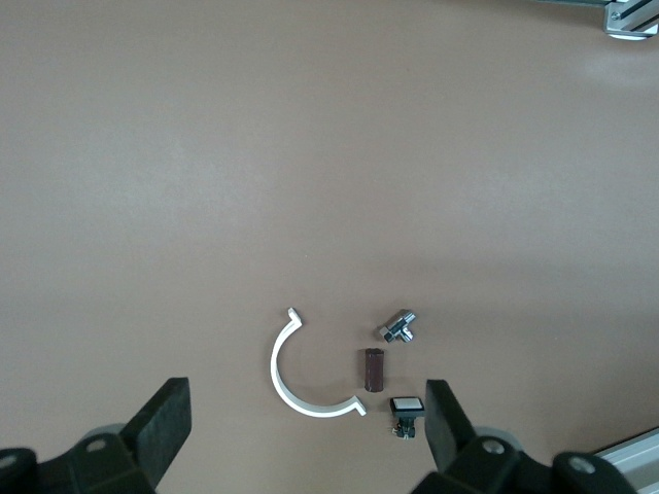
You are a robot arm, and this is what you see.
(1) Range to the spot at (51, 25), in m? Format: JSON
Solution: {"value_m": 0.562}
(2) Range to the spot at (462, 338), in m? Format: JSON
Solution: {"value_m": 0.636}
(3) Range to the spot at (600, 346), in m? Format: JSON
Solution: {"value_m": 0.653}
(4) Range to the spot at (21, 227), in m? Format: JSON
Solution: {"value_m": 0.582}
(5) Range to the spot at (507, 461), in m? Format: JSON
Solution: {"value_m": 0.099}
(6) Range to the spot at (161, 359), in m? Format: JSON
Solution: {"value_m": 0.610}
